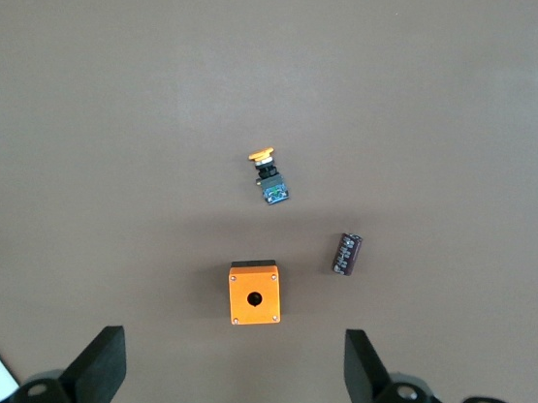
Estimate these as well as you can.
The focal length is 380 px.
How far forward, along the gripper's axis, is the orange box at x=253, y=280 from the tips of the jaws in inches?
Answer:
Around 14.5 in forward.
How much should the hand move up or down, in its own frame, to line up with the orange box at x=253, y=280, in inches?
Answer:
Shift 3.8 in down.
